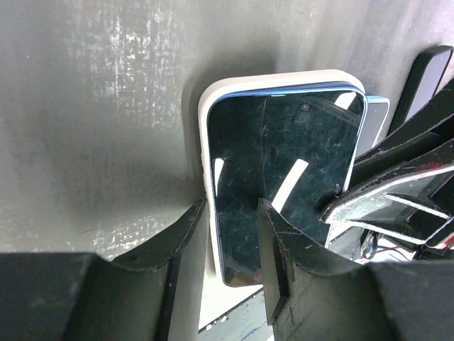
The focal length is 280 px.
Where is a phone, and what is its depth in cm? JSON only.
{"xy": [279, 134], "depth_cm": 12.5}
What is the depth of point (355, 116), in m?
0.127
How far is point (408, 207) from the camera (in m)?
0.172
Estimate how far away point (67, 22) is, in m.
0.078
